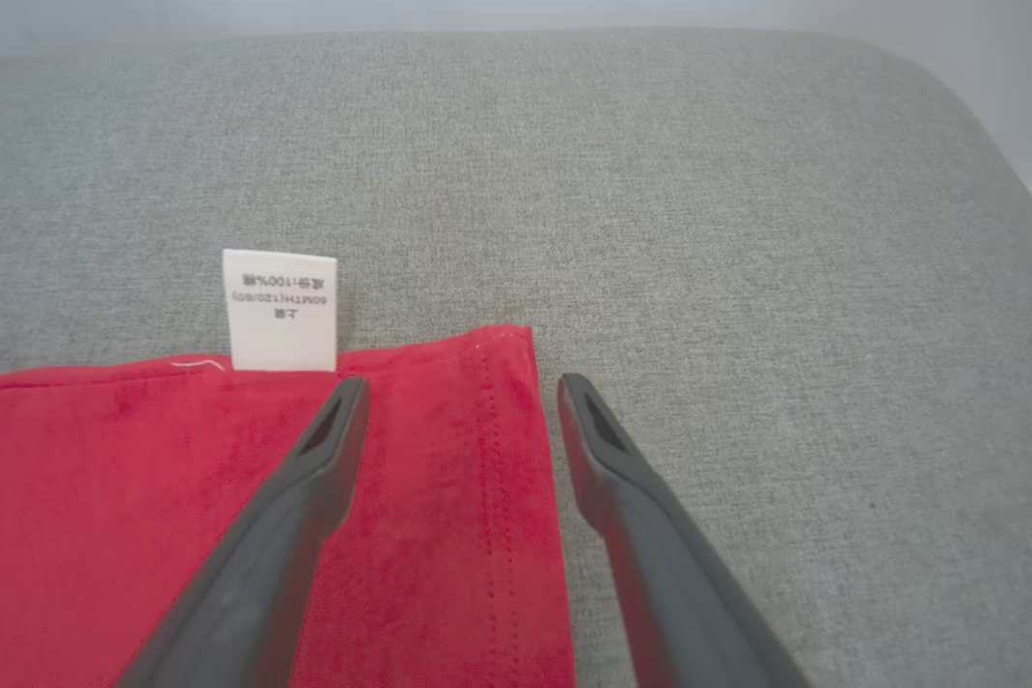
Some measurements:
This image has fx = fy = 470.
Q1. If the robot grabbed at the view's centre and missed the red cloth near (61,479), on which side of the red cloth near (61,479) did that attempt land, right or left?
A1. right

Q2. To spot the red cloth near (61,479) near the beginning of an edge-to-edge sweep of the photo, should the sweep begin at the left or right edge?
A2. left

